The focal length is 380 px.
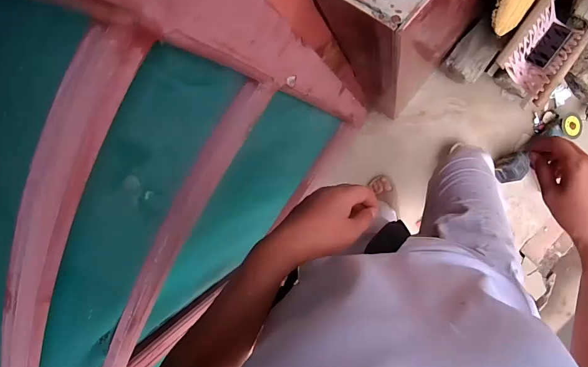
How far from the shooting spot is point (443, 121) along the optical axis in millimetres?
1276

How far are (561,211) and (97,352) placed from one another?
0.600 m

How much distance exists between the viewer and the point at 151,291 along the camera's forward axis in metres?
0.443

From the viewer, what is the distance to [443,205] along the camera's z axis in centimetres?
65.6

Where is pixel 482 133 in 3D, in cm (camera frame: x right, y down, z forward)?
(67.0, -19.5, 125.5)

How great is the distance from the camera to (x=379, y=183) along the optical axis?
1.323 m

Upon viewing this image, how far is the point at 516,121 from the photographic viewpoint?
1.243m

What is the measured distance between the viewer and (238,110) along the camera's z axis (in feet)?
1.238

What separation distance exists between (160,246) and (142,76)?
3.889 ft

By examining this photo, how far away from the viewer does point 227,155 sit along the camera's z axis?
401mm

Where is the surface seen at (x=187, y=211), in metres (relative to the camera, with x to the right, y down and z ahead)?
(-0.118, 0.029, 0.413)

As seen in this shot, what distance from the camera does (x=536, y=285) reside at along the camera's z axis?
1.408 m

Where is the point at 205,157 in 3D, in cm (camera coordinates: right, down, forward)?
(-9.2, -2.8, 39.2)

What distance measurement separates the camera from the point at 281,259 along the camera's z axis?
14.83 inches
